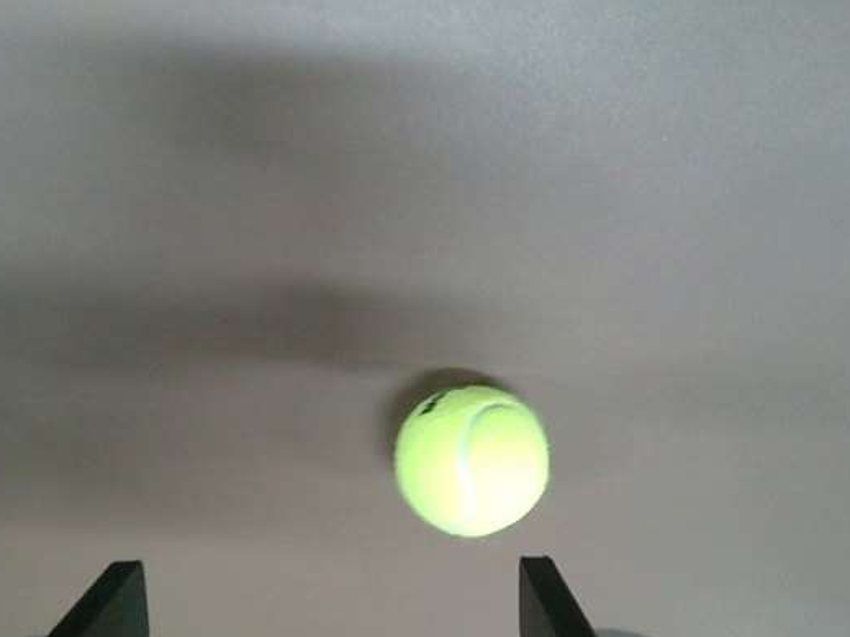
estimated width of the tennis ball at (474, 460) = 6.6 centimetres
